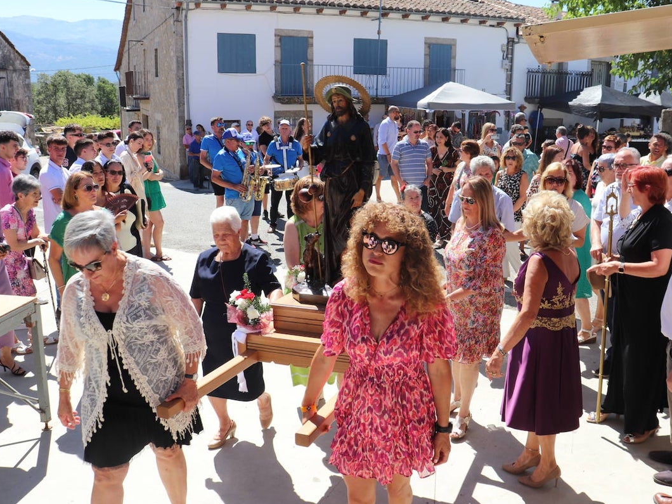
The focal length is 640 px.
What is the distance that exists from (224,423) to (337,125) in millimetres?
2268

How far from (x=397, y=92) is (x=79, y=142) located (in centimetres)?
1863

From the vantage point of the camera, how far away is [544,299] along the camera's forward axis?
3823mm

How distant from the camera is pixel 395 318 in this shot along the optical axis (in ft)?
9.43

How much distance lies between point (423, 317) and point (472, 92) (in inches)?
675

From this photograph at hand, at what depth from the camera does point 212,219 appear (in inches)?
170

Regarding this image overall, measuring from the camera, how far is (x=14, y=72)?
37.0 m

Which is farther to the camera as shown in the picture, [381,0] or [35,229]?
[381,0]

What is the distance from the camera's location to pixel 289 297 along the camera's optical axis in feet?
14.9

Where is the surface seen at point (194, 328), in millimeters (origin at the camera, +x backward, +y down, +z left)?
(-3407, 403, 749)

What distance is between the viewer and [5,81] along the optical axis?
1427 inches

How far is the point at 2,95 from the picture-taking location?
36533 millimetres

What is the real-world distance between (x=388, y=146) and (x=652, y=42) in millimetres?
8115

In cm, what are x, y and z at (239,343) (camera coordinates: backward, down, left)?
(-420, 60, 63)

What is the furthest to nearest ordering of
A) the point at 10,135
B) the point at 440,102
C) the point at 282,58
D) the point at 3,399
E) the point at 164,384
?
the point at 282,58 → the point at 440,102 → the point at 10,135 → the point at 3,399 → the point at 164,384

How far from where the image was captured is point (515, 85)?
1058 inches

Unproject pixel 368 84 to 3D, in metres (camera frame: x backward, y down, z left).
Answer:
(-24.36, -6.39, -1.22)

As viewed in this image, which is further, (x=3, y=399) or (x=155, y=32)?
(x=155, y=32)

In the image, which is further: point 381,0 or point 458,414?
point 381,0

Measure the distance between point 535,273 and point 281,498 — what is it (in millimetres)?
2065

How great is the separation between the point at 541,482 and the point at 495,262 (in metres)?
1.46

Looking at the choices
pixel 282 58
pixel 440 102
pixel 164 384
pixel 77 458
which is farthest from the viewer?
pixel 282 58

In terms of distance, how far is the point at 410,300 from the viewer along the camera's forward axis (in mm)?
2844
